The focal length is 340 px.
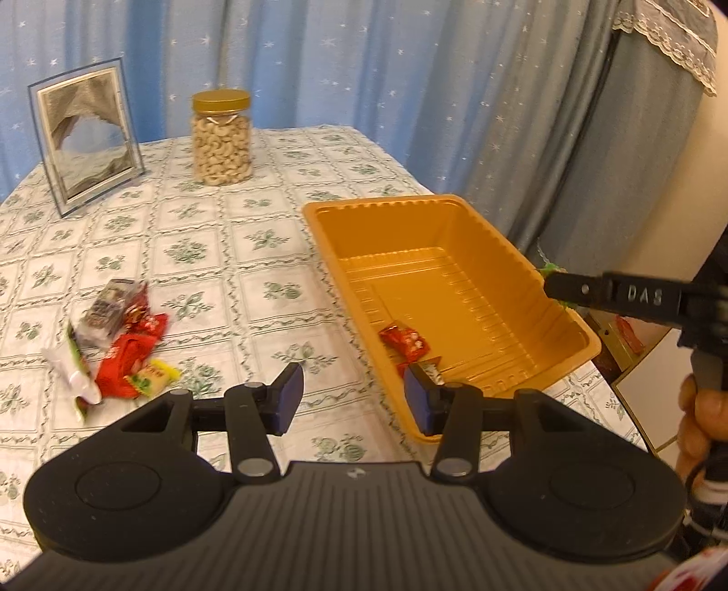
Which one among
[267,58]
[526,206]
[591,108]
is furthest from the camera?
[526,206]

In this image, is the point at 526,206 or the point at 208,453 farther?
the point at 526,206

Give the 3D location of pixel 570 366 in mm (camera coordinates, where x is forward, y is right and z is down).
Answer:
(237, 179, 65)

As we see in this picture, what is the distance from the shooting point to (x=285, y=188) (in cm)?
49.6

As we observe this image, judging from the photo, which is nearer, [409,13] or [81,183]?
[81,183]

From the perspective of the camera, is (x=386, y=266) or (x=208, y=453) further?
(x=386, y=266)

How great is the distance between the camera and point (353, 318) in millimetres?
250

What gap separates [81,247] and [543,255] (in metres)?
1.45

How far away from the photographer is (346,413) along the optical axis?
25.8cm

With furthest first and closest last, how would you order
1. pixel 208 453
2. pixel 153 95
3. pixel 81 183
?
pixel 153 95
pixel 81 183
pixel 208 453

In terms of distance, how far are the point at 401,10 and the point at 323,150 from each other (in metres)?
0.50

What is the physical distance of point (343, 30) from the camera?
0.62m

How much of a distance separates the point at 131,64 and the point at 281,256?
0.65 m

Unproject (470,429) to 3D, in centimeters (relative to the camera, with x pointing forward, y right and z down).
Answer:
(7.5, 2.8, 3.5)

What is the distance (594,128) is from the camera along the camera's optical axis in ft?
2.91

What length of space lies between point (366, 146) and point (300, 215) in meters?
0.33

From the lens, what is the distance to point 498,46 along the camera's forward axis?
79.2cm

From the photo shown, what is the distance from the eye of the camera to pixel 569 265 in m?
1.15

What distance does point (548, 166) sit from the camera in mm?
1116

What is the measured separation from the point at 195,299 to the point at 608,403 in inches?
18.06

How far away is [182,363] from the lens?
26.4 cm

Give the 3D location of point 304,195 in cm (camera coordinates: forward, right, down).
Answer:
(49.0, -7.5, -13.8)

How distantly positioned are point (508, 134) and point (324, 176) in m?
0.90
